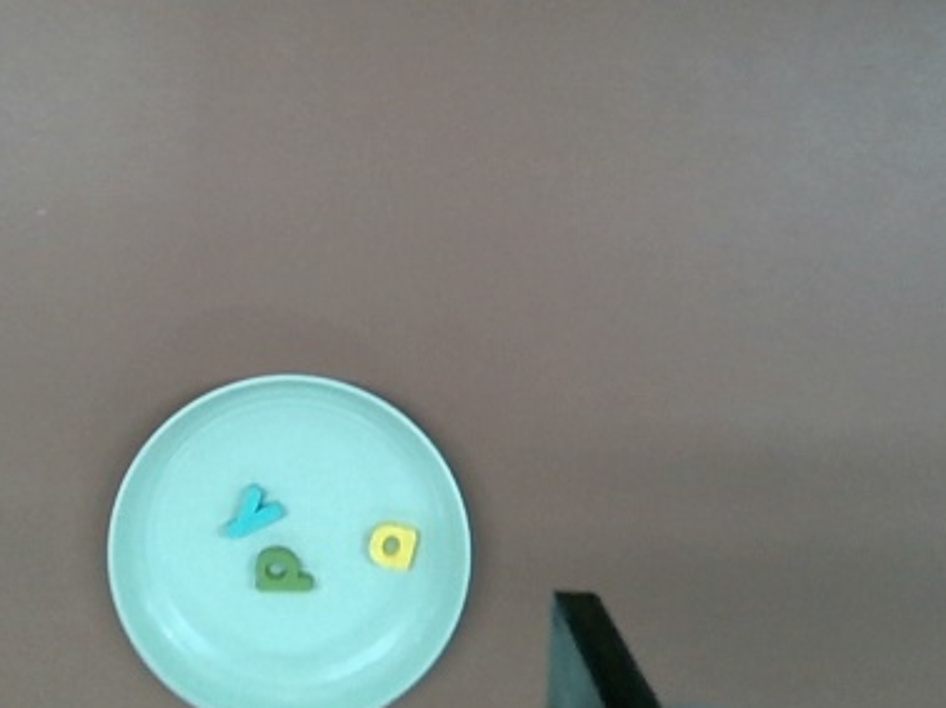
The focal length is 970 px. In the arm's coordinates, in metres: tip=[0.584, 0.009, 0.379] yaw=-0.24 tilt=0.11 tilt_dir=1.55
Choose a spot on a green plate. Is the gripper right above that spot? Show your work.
Green plate: pixel (279, 669)
Where the gripper would land: (328, 365)
Error right in the picture ~ -0.031 m
Error up in the picture ~ -0.172 m
Picture right, in the arm's axes = (cos(yaw), sin(yaw)) = (cos(-0.24), sin(-0.24)) = (0.971, -0.238)
Picture up, in the arm's axes = (-sin(yaw), cos(yaw)) = (0.238, 0.971)
Move = error right * picture right + error up * picture up = -0.031 * (0.971, -0.238) + (-0.172) * (0.238, 0.971) = (-0.071, -0.160) m
New position = tip + move = (0.584, 0.009) + (-0.071, -0.160) = (0.513, -0.151) m
Length of the move = sqrt((-0.071)**2 + (-0.160)**2) = 0.175 m
Lined up (within 0.02 m)? 0.175 >= 0.02, so no
